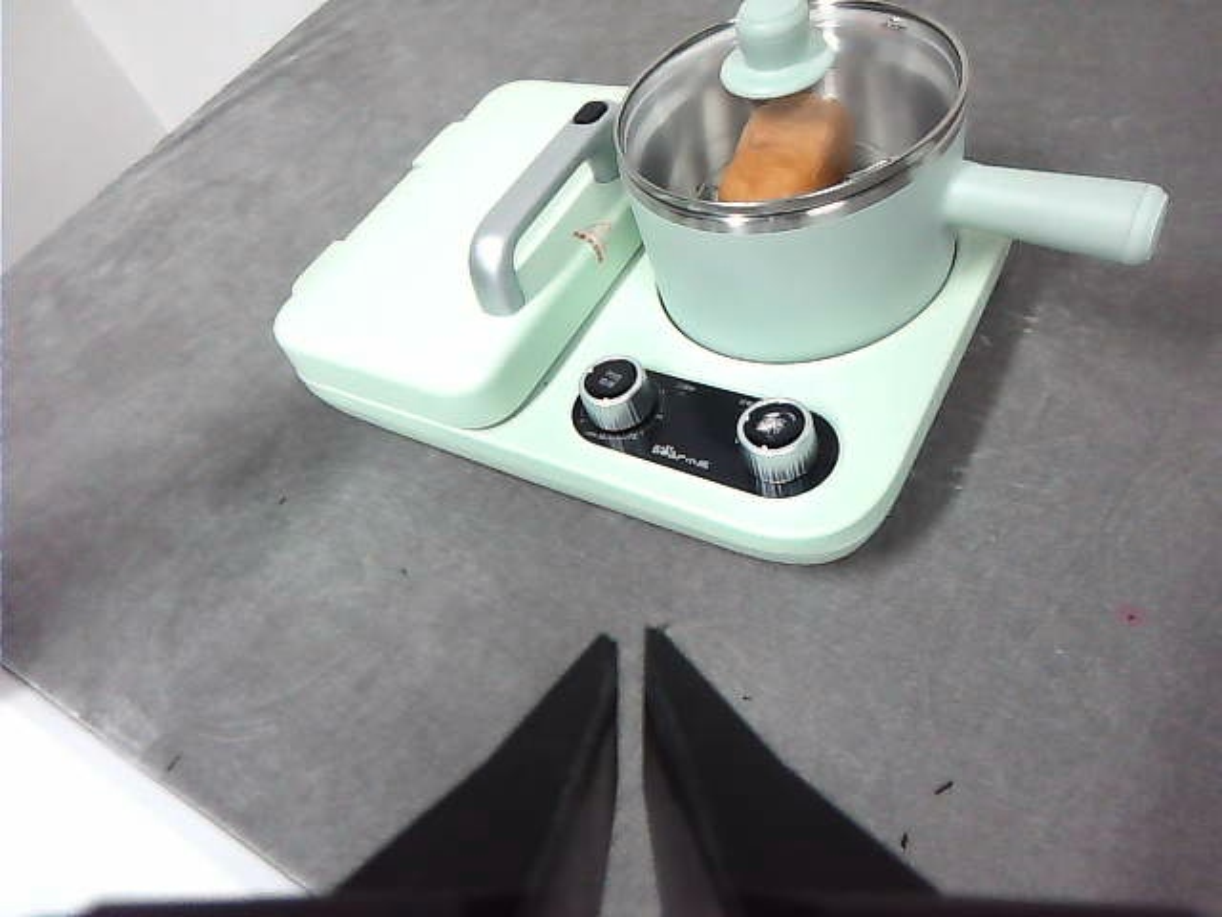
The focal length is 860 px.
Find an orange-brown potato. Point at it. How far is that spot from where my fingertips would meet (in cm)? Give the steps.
Where the fingertips would meet: at (633, 662), depth ≈ 12.3 cm
Orange-brown potato: at (795, 144), depth ≈ 37.8 cm
Ahead = object depth - fingertip depth = 37.8 - 12.3 = 25.5 cm
Right of the fingertips ≈ 7.3 cm
Down from the fingertips ≈ -16.6 cm
Straight-line distance = √(ahead² + right² + down²) = √(25.5² + 7.3² + (-16.6)²) = 31.3 cm
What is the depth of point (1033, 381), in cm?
43.5
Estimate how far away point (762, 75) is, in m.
0.362
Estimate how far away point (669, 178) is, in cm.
41.4
